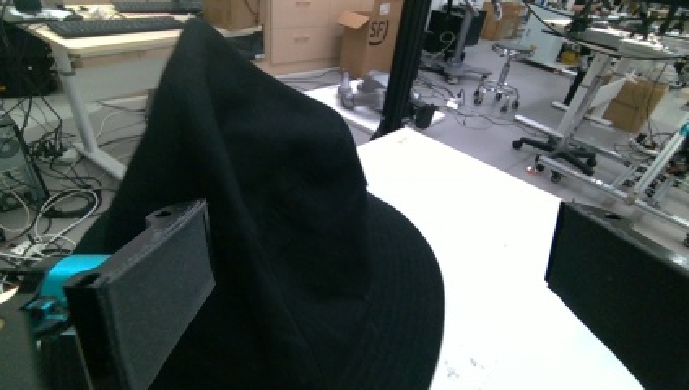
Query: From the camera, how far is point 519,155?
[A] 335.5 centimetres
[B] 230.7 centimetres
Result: [B]
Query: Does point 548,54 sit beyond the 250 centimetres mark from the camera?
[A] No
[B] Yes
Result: [B]
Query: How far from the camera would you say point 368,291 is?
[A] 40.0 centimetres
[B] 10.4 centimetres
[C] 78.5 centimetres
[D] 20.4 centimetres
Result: [D]
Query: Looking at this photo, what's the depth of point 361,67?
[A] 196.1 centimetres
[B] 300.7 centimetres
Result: [B]
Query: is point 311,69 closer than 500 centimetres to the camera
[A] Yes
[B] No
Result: [A]
